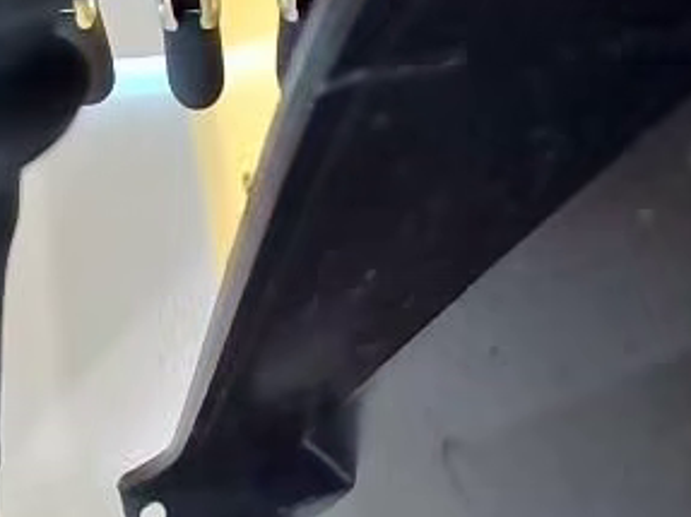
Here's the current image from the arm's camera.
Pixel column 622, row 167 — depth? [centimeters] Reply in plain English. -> In camera coordinates, pixel column 622, row 167 has a depth of 10 cm.
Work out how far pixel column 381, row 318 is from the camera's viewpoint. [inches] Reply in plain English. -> The camera sees pixel column 381, row 318 at a depth of 5 in.
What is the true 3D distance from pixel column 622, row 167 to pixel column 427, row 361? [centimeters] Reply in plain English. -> Between pixel column 622, row 167 and pixel column 427, row 361, the distance is 5 cm.
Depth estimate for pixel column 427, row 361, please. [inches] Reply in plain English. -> Pixel column 427, row 361 has a depth from the camera of 5 in.
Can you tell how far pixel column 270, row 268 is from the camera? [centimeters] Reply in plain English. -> The depth of pixel column 270, row 268 is 11 cm.
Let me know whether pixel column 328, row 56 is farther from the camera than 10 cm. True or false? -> false
